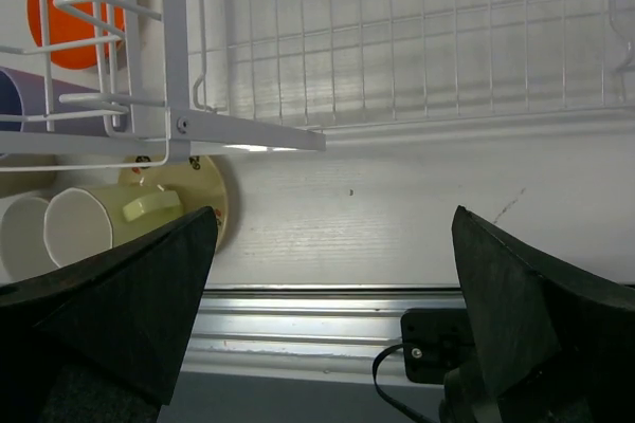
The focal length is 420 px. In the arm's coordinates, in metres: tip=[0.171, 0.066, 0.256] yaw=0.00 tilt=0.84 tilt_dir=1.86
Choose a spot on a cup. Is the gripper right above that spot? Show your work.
Cup: pixel (90, 221)
Going straight down, the gripper lands at: (425, 165)
Error right in the image ≈ -0.303 m
Error up in the image ≈ -0.054 m
Image right, in the arm's axes = (cos(yaw), sin(yaw)) = (cos(0.00), sin(0.00)) = (1.000, 0.000)
Image up, in the arm's axes = (-sin(yaw), cos(yaw)) = (0.000, 1.000)
Move = error right × image right + error up × image up = -0.303 × (1.000, 0.000) + (-0.054) × (0.000, 1.000) = (-0.303, -0.054) m
New position = tip + move = (0.171, 0.066) + (-0.303, -0.054) = (-0.132, 0.012) m
Distance to move = √((-0.303)² + (-0.054)²) = 0.308 m
Lined up (within 0.02 m)? 0.308 ≥ 0.02, so no
